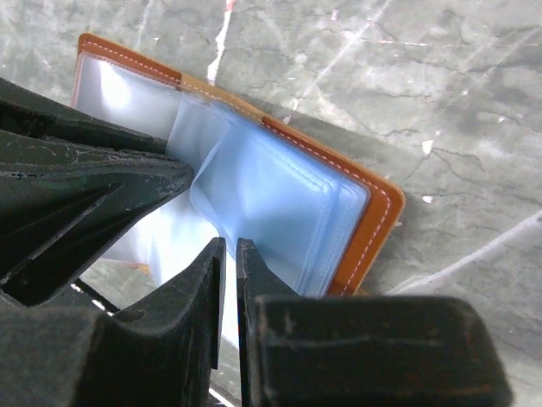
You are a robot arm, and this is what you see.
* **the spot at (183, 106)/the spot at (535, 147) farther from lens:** the spot at (183, 106)
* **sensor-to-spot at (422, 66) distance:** 5 inches
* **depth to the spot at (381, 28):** 5 inches
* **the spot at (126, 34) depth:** 6 inches
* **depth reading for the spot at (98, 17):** 6 inches
